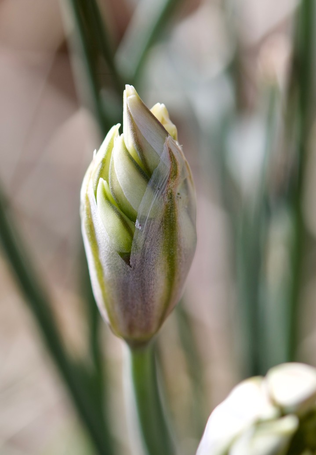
what length is the dried papery sheath seen at (x=139, y=220)
Round it. Say it as you would aloud. One inch
Tell me the distance from the viewpoint to the dried papery sheath seen at (x=139, y=220). Round it. Say it as you would aloud. Three inches
Would the dried papery sheath seen at (x=139, y=220) make it through a 1 inch-wide passage? (Y/N) Y
